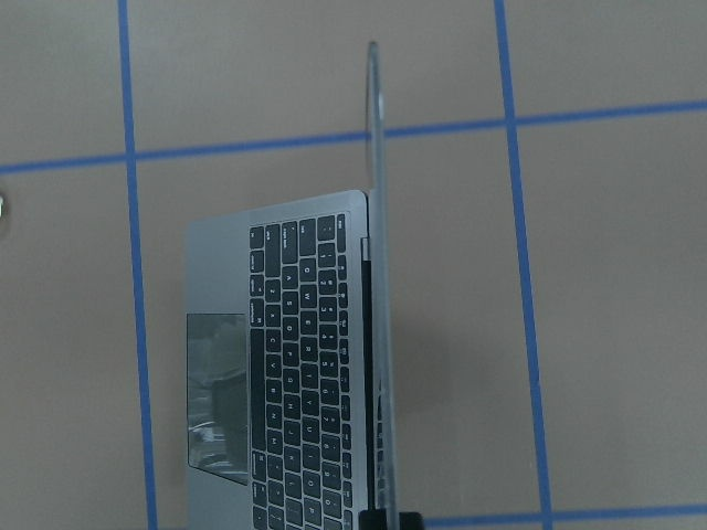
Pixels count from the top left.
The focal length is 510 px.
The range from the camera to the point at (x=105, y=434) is 53.3cm.
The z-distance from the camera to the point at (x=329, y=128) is 52.6cm.
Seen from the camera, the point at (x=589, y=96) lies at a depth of 50.6cm.
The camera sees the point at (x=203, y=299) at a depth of 43.6cm.
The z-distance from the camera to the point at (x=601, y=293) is 50.0cm.
